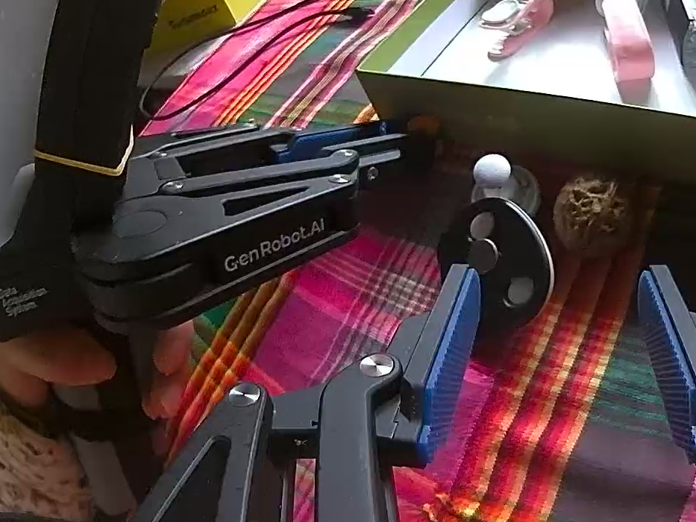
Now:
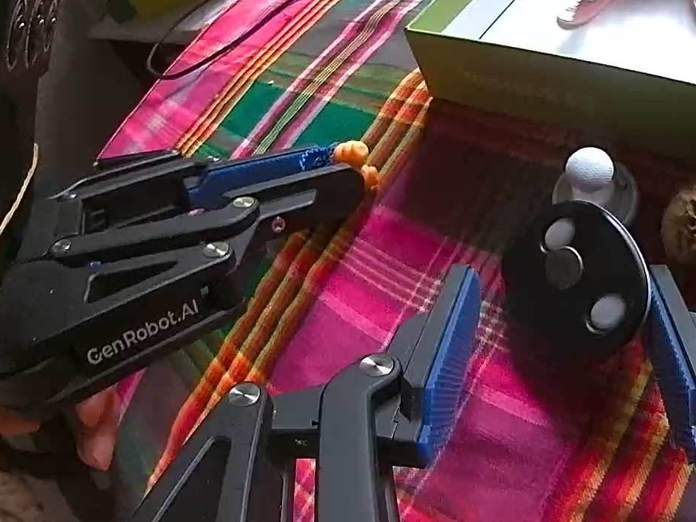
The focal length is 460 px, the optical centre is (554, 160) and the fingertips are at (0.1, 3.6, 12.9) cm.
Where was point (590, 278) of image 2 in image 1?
[505, 263]
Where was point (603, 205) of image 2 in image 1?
[511, 201]
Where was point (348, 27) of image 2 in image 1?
[315, 70]
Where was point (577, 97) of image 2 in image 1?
[501, 120]
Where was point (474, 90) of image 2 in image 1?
[416, 119]
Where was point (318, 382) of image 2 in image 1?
[313, 377]
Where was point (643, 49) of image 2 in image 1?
[559, 73]
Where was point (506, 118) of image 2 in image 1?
[442, 140]
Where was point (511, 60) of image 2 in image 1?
[446, 92]
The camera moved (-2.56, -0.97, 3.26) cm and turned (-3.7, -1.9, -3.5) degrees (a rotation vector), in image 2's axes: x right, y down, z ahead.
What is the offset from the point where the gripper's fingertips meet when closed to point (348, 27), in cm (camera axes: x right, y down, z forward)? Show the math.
Match in image 1: (315, 70)
Lens distortion: too large to triangulate
Depth by eye ≈ 24.1 cm
Right of the camera ≈ -12.1 cm
Down from the camera ≈ -7.8 cm
From the fingertips = (right, down, depth) − fingertips = (-12.1, -7.8, 24.1) − (0.1, 3.6, 12.9) = (-12.2, -11.4, 11.2) cm
Between the fingers? no
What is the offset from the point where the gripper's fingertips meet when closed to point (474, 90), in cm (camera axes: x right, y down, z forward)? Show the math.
Match in image 1: (416, 119)
Lens distortion: too large to triangulate
Depth by eye ≈ 16.8 cm
Right of the camera = (x − centre x) × depth ÷ focal length = (474 − 554) × 16.8 ÷ 460 = -2.9 cm
Down from the camera = (y − centre y) × depth ÷ focal length = (90 − 160) × 16.8 ÷ 460 = -2.6 cm
From the fingertips = (right, down, depth) − fingertips = (-2.9, -2.6, 16.8) − (0.1, 3.6, 12.9) = (-3.0, -6.2, 3.9) cm
Between the fingers? no
